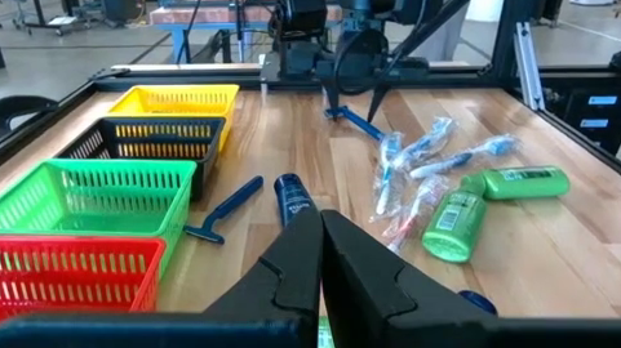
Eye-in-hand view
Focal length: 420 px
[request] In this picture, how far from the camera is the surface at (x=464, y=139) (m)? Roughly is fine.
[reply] around 0.57 meters
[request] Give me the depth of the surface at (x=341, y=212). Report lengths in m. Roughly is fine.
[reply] around 0.42 meters
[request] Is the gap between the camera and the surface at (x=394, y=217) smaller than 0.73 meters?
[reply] yes
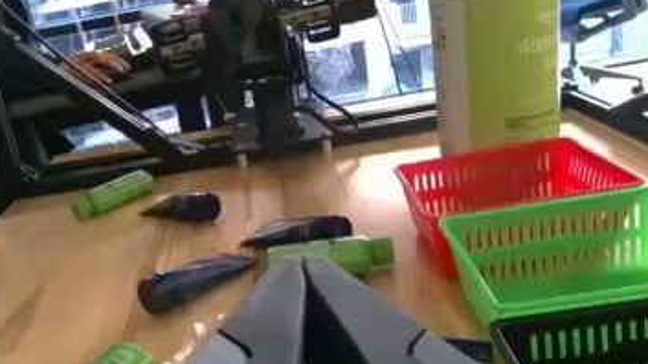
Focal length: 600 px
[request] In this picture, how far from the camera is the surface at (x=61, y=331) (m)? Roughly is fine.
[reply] around 0.43 meters
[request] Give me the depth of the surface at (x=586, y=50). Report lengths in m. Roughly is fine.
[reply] around 3.67 meters
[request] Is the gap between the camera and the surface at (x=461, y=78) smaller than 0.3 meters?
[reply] no
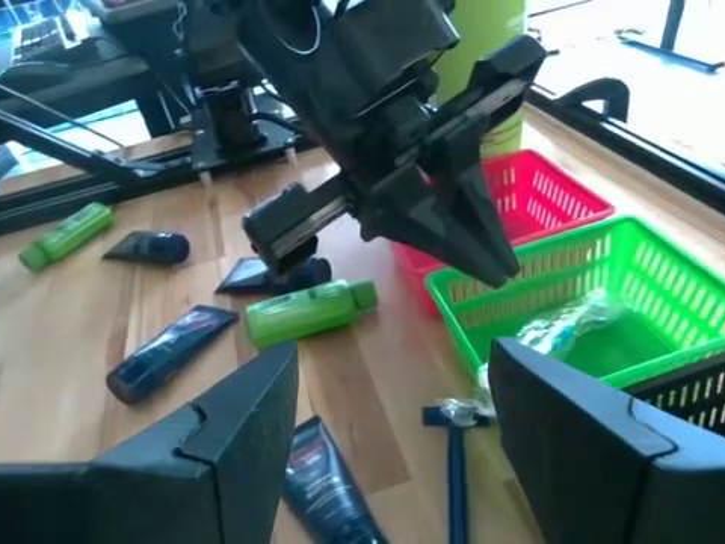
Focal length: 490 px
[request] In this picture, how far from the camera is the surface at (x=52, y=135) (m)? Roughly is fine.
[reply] around 0.53 meters
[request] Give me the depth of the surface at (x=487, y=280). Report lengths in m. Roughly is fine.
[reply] around 0.24 meters
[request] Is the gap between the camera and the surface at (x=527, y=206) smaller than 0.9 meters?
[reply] yes
